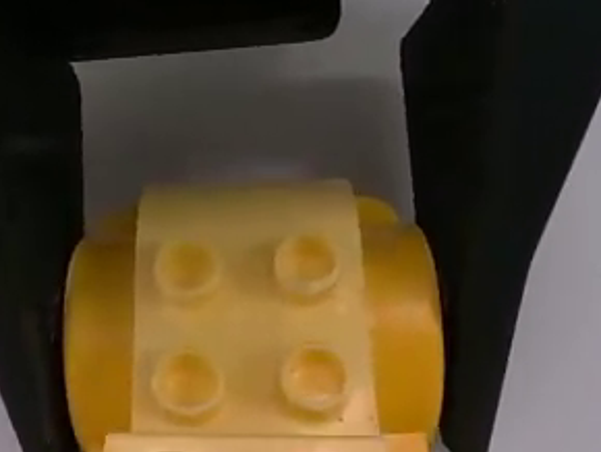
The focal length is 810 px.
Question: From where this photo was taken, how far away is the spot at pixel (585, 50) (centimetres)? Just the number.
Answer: 10.1

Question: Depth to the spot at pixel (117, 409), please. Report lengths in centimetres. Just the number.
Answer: 11.1

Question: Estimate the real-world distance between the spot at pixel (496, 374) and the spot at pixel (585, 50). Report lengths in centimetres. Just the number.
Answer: 4.7

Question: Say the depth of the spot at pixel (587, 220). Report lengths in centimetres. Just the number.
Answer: 16.5

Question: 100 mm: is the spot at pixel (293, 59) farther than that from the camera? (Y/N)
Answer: Y

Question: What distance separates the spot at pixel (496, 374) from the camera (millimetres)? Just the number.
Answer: 119

